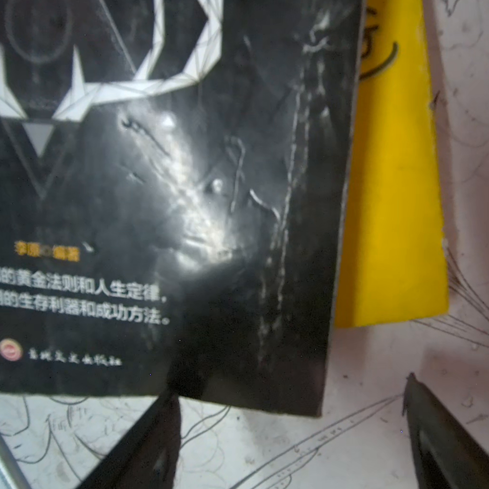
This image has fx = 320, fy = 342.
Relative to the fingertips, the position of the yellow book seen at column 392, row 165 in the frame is higher.
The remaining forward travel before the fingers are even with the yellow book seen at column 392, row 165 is 19 millimeters.
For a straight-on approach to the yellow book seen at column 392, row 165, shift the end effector 27 millimeters right and 62 millimeters up.
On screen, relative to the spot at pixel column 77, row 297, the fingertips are lower.
